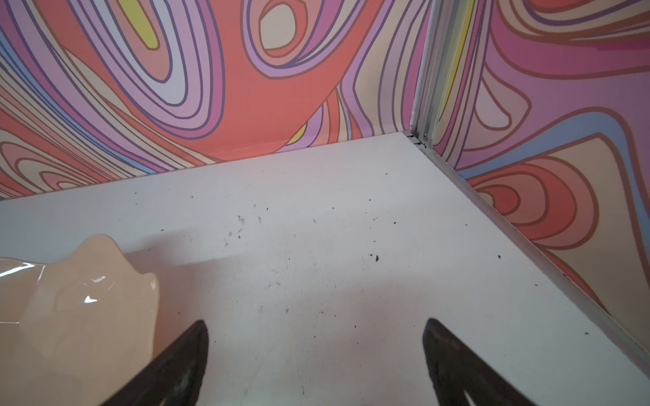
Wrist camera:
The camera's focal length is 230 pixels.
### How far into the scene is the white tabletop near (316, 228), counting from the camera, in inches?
11.3 inches

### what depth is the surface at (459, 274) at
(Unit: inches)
8.9 inches

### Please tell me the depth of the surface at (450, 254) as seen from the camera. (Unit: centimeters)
24.1 centimeters

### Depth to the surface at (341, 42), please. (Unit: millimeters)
376 millimeters

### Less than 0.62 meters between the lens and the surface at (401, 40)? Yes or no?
Yes

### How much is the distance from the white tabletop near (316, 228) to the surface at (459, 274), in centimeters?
15.8 centimeters

